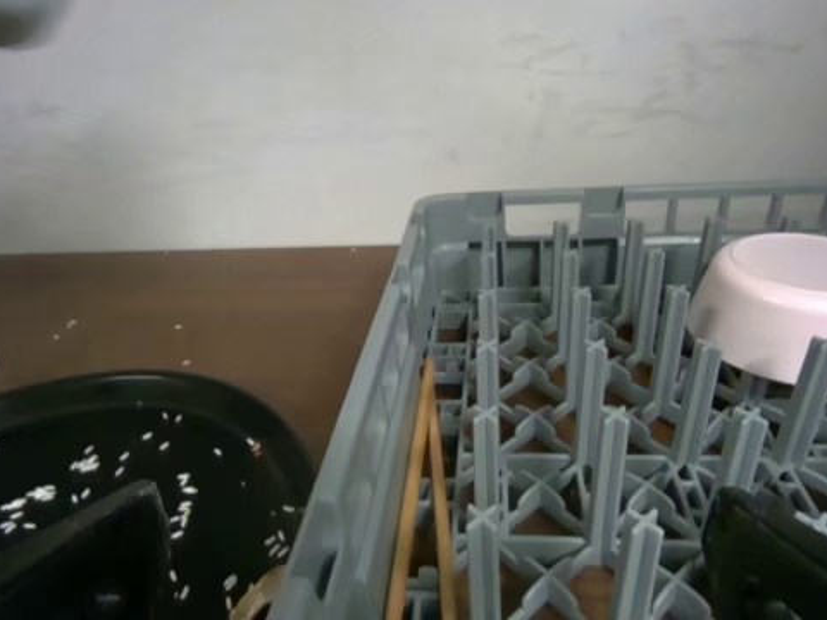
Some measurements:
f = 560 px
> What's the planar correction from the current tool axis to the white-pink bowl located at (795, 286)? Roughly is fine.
Move 197mm right and 43mm down.
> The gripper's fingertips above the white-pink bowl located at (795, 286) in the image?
No.
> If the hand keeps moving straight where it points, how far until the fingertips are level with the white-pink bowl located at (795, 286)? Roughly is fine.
207mm ahead.
